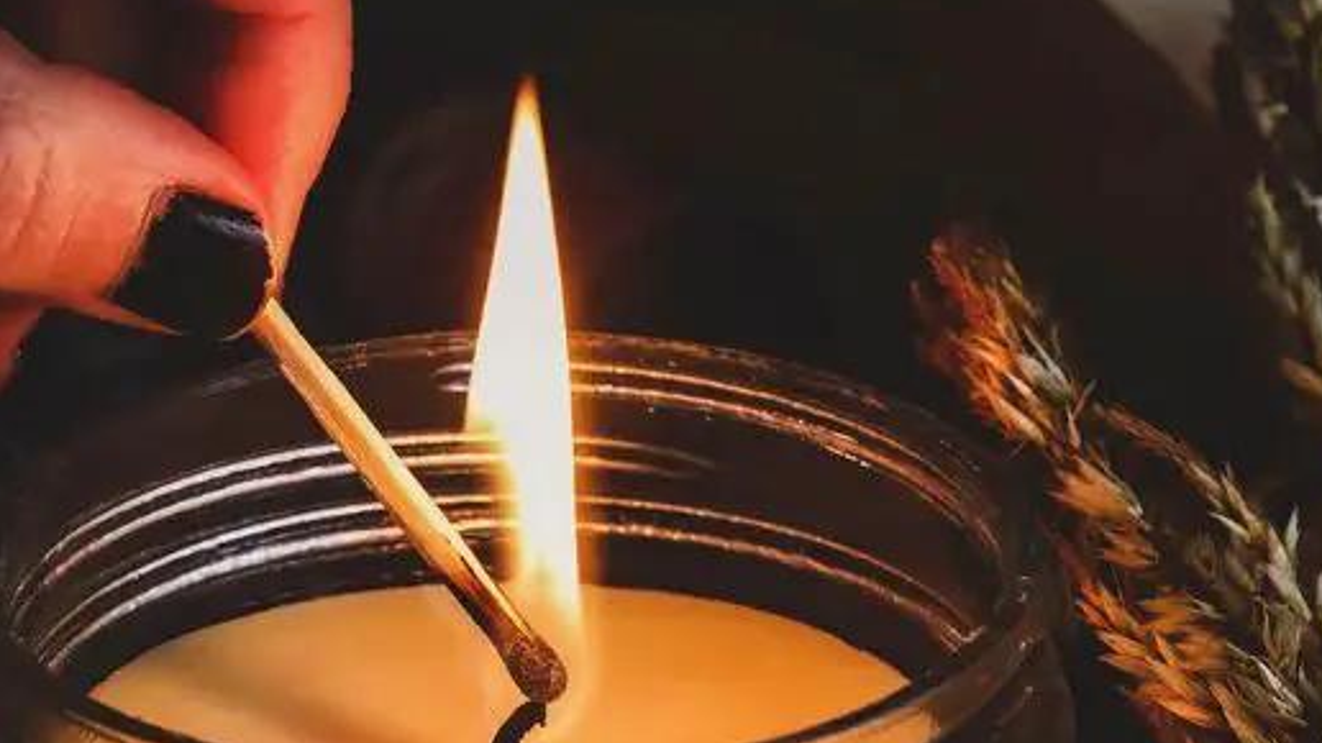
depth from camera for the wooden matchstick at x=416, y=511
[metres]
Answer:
0.326 metres
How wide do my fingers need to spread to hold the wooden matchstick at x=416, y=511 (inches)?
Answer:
0.1 inches
